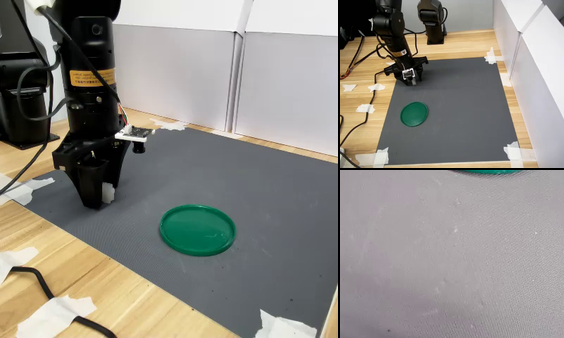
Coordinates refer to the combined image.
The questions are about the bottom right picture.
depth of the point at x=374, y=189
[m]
0.079 m.
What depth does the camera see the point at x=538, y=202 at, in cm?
8.5 cm.
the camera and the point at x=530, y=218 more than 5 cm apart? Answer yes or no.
Yes.
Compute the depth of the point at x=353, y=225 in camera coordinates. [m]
0.078 m.
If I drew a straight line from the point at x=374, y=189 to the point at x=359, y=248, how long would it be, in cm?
2.5 cm.
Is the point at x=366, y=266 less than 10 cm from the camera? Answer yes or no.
Yes.
